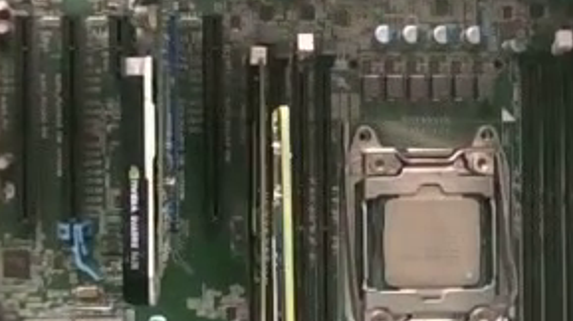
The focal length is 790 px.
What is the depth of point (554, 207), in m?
0.356
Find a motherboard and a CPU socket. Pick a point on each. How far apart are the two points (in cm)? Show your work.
Motherboard: at (98, 76), depth ≈ 34.6 cm
CPU socket: at (429, 266), depth ≈ 34.7 cm
Difference in the image plane ≈ 16.8 cm
Depth difference = 34.7 - 34.6 = 0.1 cm
Distance = sqrt(difference in the image plane^2 + depth difference^2) = sqrt(16.8^2 + 0.1^2) = 16.8 cm
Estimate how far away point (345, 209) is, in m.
0.348
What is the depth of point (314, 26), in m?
0.352
